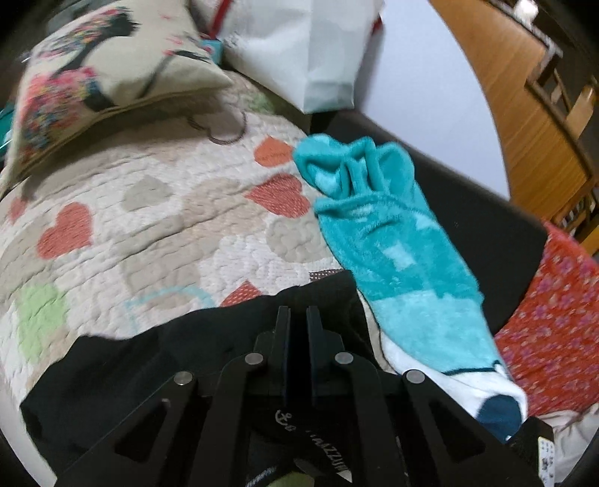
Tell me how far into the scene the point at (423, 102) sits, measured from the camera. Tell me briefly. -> I'd estimate 15.9 inches.
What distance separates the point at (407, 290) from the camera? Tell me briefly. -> I'd estimate 10.9 inches.
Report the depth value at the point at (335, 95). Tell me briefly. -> Estimated at 15.7 inches.
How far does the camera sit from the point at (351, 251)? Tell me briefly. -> Close to 12.5 inches.
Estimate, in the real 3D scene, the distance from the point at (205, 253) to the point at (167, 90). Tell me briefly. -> 9.2 inches or so.
